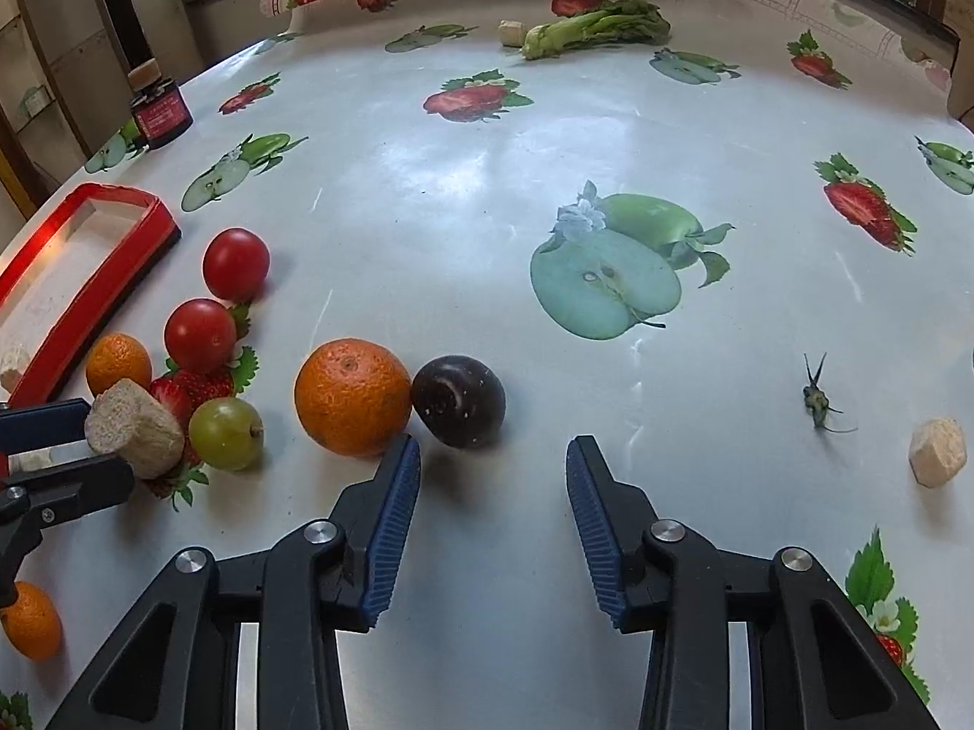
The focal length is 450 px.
Query: If a grayscale depth render shows close things white and distant things black, which would be whiter, the green vegetable at (630, 20) or the dark round plum at (460, 400)?
Result: the dark round plum
Query: From the camera's view, can you rule out the dark round plum at (460, 400) being to the right of the green vegetable at (630, 20)?
Result: yes
Query: Would the tan chunk at (127, 422) survive a crop that discards the right half of the image?
Result: yes
Query: After an up-down flip of the picture, where would the green vegetable at (630, 20) sit relative to the green grape at (224, 426): left or right?
Result: right
Query: Suppose the image were accidentally flipped horizontally. Would the tan chunk at (127, 422) then show up to the left or right of the dark round plum at (460, 400)?
Result: right
Query: To bring the green grape at (224, 426) to the middle of the view, should the viewport pan left or right?
Result: left
